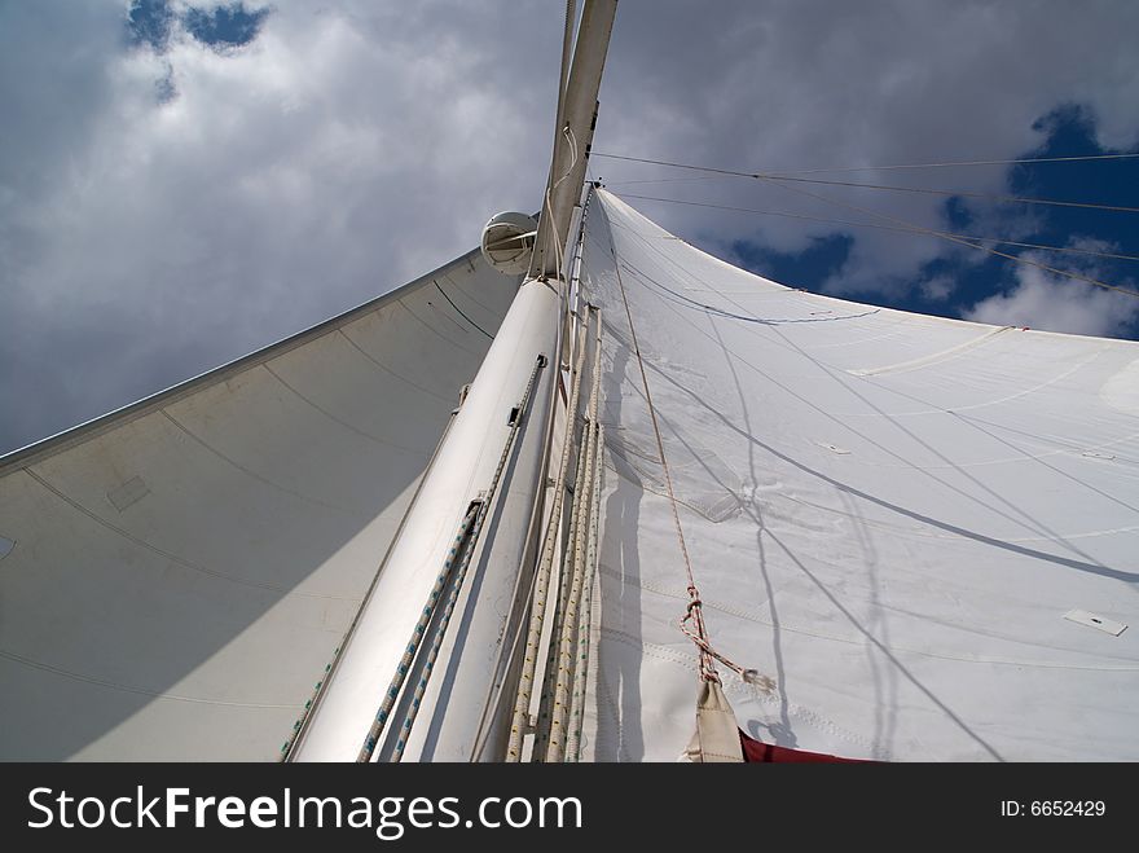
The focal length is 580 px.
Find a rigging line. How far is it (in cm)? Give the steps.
Location: (691, 589)
Endpoints: (610, 240), (718, 682)
Apparent size = √((718 − 610)² + (682 − 240)²) = 455 px
Actual size ≈ 180.0 cm
Distance from the camera = focal length × actual size / apparent size = 580 × 180.0 / 455 = 229.5 cm
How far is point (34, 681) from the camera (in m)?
2.231
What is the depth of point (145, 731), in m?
2.358
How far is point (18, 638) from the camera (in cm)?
227.6
